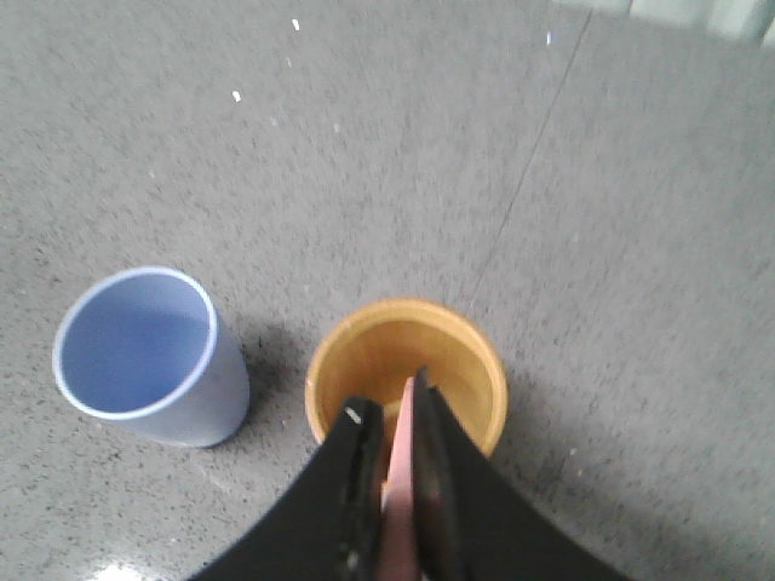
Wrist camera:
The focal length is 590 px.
the cup at (147,360) width across (centimetres)	10.2
lens-to-cup at (147,360) distance (centimetres)	35.1
